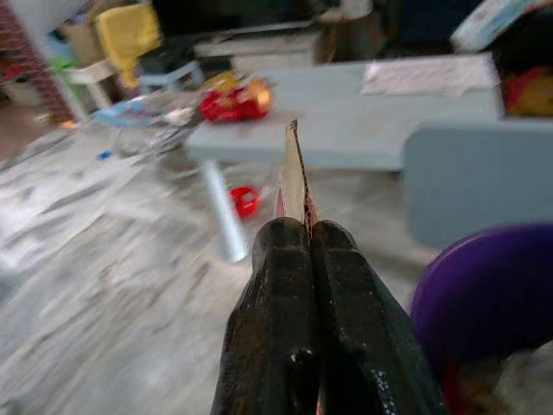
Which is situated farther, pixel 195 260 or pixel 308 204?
pixel 195 260

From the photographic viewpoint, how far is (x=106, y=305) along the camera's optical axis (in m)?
1.146

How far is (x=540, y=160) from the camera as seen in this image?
15.52 inches

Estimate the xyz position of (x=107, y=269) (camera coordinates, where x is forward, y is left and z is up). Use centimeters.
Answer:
(126.9, 62.1, -22.5)

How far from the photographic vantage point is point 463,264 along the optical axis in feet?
1.156

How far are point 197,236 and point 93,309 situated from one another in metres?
0.411

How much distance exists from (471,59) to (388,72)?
0.217m

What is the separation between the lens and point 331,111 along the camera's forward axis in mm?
878

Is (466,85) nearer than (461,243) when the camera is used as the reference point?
No

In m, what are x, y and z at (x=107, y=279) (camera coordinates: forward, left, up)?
(1.232, 0.603, -0.255)

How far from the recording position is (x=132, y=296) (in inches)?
45.45

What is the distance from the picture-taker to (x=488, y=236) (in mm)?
338

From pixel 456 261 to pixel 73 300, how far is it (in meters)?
1.239

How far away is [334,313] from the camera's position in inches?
2.35

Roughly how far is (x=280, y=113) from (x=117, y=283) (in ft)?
2.660

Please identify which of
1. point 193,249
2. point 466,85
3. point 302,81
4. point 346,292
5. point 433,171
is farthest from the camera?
point 193,249

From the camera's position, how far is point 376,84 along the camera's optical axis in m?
0.942

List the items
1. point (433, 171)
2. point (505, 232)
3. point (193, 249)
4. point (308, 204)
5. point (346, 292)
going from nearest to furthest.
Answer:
point (346, 292) < point (308, 204) < point (505, 232) < point (433, 171) < point (193, 249)

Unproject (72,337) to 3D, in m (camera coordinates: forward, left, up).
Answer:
(1.076, 0.636, -0.401)

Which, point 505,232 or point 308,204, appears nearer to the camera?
point 308,204

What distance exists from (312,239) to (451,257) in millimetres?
302

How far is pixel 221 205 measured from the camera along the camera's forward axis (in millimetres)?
1027

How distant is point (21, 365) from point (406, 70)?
1.397 metres
